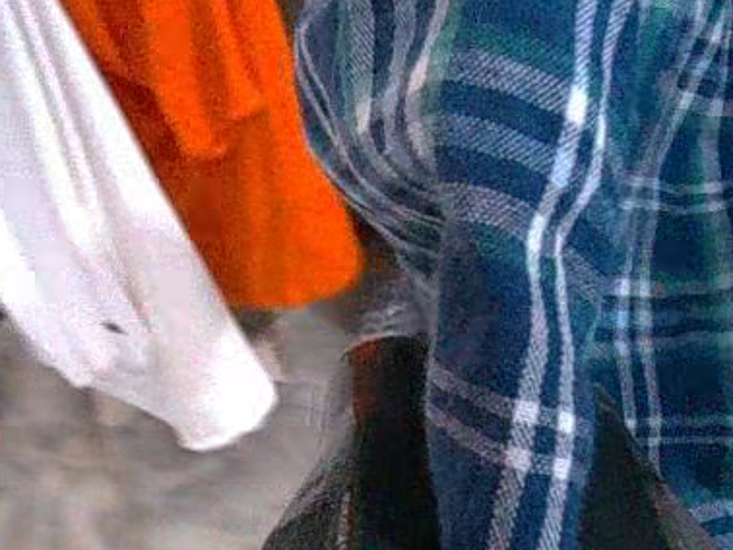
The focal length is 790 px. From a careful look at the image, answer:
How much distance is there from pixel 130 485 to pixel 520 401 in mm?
942

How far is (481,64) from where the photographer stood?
0.07 meters

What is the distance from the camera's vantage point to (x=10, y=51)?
621mm

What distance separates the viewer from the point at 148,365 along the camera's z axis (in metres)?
0.75

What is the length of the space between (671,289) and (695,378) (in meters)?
0.01

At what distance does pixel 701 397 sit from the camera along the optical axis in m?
0.10

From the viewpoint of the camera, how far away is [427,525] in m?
0.06

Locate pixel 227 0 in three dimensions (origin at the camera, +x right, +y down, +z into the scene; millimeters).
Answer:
(-111, -221, 668)

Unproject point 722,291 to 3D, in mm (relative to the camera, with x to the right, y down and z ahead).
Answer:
(48, 2, 106)

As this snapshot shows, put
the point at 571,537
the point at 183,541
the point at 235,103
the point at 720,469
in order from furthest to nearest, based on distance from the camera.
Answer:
the point at 183,541 > the point at 235,103 > the point at 720,469 > the point at 571,537

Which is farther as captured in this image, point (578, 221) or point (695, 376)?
point (695, 376)

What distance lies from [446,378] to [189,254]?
0.67m

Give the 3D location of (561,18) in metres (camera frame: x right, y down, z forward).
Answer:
(0.017, -0.022, 0.069)

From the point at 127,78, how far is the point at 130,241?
13.6 centimetres

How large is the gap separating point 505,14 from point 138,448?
961 millimetres

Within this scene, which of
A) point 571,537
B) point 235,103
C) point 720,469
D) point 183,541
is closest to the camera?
point 571,537

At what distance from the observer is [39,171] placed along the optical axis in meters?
0.66

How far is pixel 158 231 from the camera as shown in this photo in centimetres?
70.2

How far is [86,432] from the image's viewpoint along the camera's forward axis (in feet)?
3.23

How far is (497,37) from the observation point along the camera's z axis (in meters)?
0.07

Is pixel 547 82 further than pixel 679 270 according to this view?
No

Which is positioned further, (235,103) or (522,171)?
(235,103)
